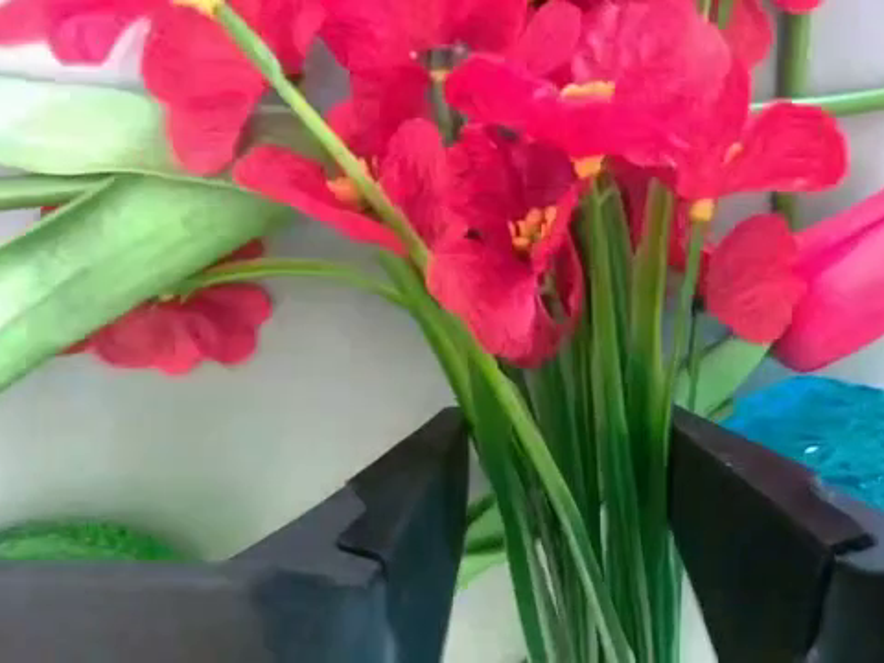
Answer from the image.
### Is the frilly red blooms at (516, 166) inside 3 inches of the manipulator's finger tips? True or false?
True

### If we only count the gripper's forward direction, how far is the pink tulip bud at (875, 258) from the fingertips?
Projected onto the approach axis, the distance from the fingertips to the pink tulip bud at (875, 258) comes to 1.3 centimetres.

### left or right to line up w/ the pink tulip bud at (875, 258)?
With respect to the fingers, the pink tulip bud at (875, 258) is located on the right.

